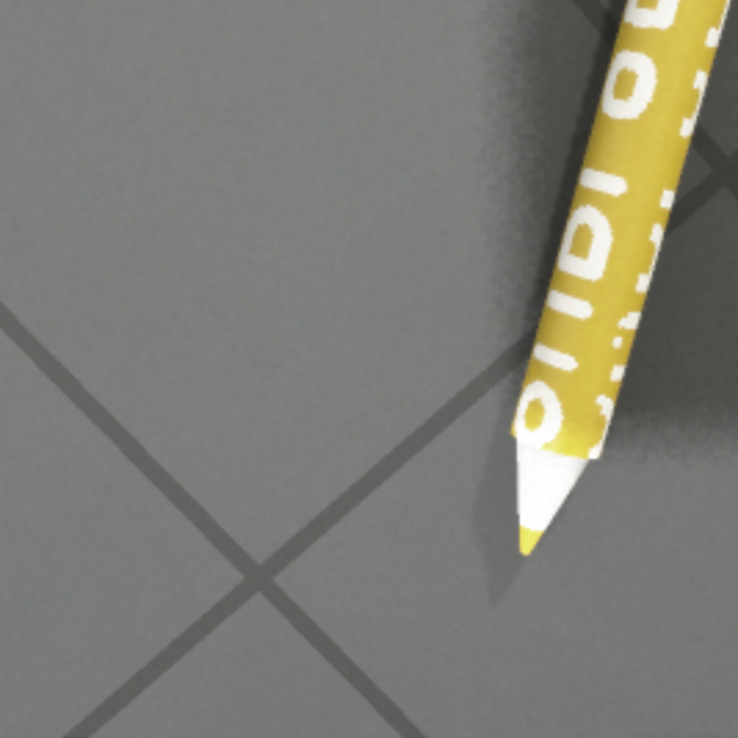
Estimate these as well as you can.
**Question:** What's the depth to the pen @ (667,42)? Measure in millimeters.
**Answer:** About 99 mm.

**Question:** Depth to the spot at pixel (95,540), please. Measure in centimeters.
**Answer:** About 12 cm.

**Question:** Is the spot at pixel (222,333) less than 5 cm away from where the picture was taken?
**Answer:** No.

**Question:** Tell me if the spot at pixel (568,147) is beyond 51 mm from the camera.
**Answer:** Yes.

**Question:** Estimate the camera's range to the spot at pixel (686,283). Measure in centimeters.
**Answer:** About 11 cm.

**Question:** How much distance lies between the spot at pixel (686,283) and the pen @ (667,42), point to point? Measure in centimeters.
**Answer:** About 2 cm.

